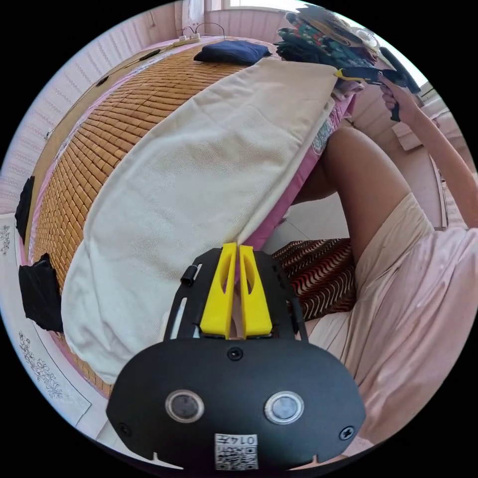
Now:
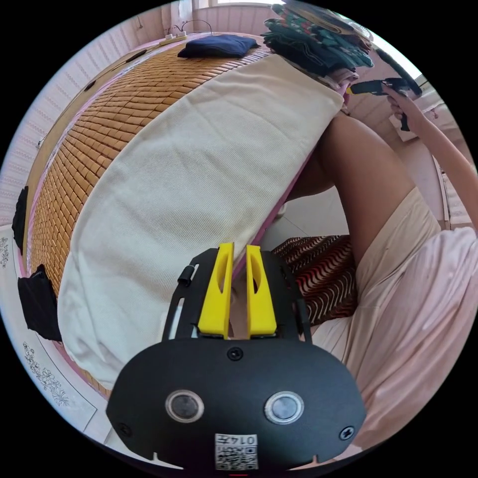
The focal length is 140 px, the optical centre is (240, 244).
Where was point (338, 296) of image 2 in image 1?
[338, 291]
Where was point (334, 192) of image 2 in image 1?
[336, 198]
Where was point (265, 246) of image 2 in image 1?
[269, 247]
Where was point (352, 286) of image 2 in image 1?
[351, 282]
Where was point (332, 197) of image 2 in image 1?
[334, 204]
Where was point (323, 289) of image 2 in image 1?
[324, 284]
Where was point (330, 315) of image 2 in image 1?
[331, 309]
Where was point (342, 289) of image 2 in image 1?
[342, 285]
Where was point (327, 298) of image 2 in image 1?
[329, 293]
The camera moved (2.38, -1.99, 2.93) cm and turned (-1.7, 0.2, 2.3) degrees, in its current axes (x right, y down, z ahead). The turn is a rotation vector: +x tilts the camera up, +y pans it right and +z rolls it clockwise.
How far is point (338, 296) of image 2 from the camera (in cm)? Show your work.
Same point in image 1: (338, 291)
Lens distortion: too large to triangulate
Depth by eye ≈ 26.4 cm
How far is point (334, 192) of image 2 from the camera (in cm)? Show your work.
Same point in image 1: (336, 198)
Lens distortion: too large to triangulate
Depth by eye ≈ 93.0 cm
